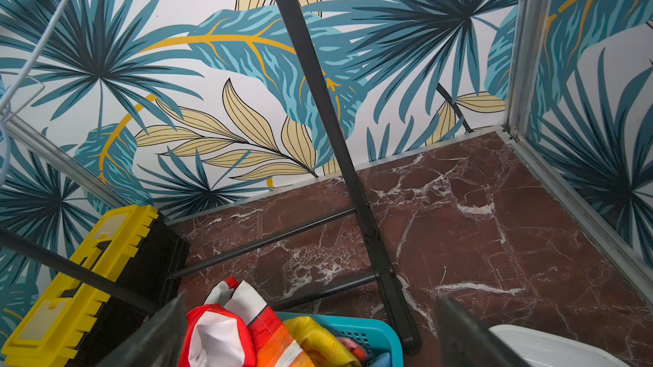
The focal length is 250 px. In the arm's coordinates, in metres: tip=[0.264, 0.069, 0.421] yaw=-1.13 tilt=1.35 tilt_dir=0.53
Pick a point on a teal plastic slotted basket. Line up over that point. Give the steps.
Teal plastic slotted basket: pixel (373, 333)
Spot straight below the gripper: below the image
Error right in the image: about -0.026 m
Error up in the image: about 0.090 m
Image right, in the arm's axes = (cos(yaw), sin(yaw)) = (cos(-1.13), sin(-1.13)) = (0.427, -0.904)
Image up, in the arm's axes = (-sin(yaw), cos(yaw)) = (0.904, 0.427)
Move = error right * image right + error up * image up = -0.026 * (0.427, -0.904) + 0.090 * (0.904, 0.427) = (0.070, 0.062) m
Goal = tip + move = (0.264, 0.069) + (0.070, 0.062) = (0.334, 0.131) m
Length of the move = sqrt(0.070^2 + 0.062^2) = 0.094 m
Lined up to begin with (within 0.02 m)? 0.094 >= 0.02, so no
